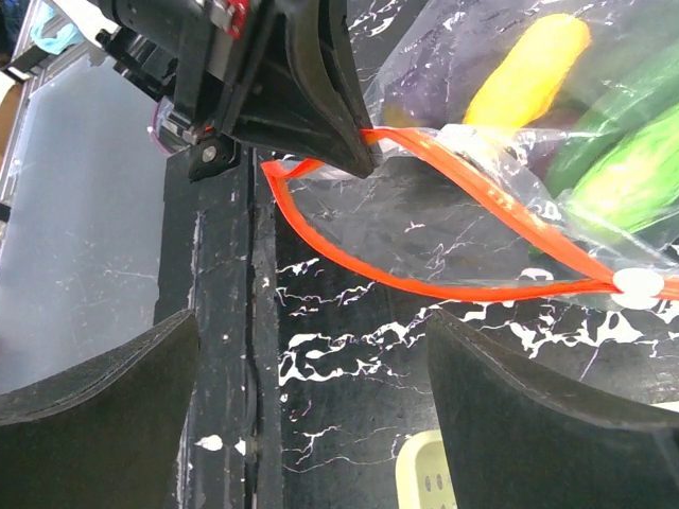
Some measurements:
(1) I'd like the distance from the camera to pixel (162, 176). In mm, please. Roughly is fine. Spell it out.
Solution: Five hundred fifty-three millimetres
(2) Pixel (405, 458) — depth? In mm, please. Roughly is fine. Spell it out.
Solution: Two hundred twenty-three millimetres
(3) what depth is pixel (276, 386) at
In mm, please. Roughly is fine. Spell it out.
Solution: Three hundred seventy-two millimetres
